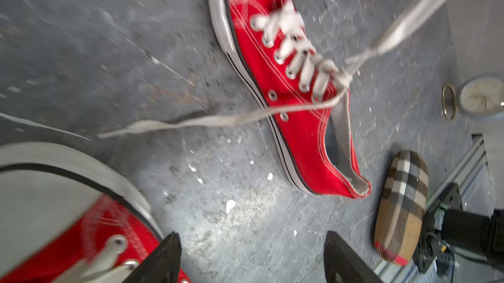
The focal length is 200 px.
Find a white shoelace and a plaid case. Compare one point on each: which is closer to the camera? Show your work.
White shoelace: pixel (90, 280), depth ≈ 10.6 cm
Plaid case: pixel (402, 204), depth ≈ 28.7 cm
Comparison: 10.6 < 28.7
Closer: white shoelace
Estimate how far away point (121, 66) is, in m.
0.162
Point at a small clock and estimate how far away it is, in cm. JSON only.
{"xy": [489, 98], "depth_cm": 38.5}
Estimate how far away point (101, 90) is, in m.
0.155
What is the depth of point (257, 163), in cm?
21.5
